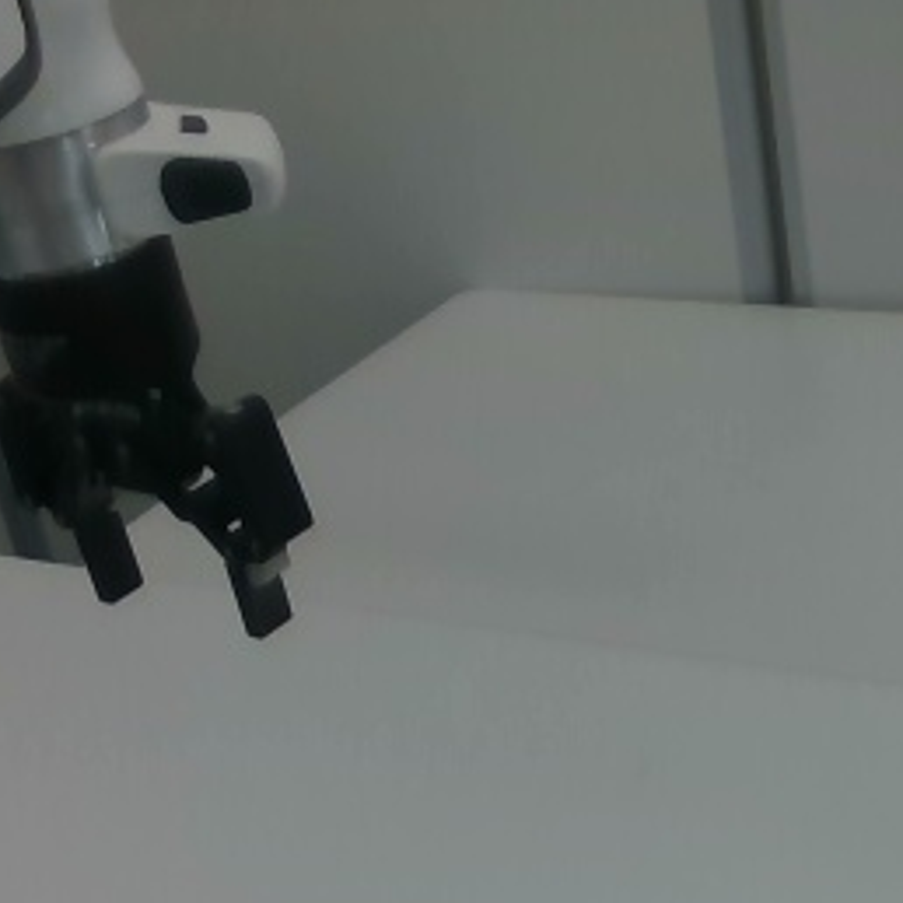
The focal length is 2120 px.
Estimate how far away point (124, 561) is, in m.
0.946
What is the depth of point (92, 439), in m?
0.873
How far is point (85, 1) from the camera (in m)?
0.771
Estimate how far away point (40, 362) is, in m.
0.828
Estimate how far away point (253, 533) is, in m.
0.855
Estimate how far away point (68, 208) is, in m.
0.788
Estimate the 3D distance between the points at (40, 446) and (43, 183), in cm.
16.1
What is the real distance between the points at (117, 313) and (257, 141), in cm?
8.5
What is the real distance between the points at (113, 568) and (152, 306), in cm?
15.3
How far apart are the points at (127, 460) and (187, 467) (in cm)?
2.4
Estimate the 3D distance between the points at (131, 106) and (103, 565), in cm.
21.7
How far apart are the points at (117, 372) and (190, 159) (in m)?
0.089
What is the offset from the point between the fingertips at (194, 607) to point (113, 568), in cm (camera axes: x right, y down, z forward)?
-3.9, -1.8, 1.4
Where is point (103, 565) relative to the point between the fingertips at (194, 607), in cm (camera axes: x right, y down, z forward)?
-4.2, -1.9, 0.8
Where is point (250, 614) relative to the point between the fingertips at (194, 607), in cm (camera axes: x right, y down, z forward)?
3.3, 0.6, -3.9
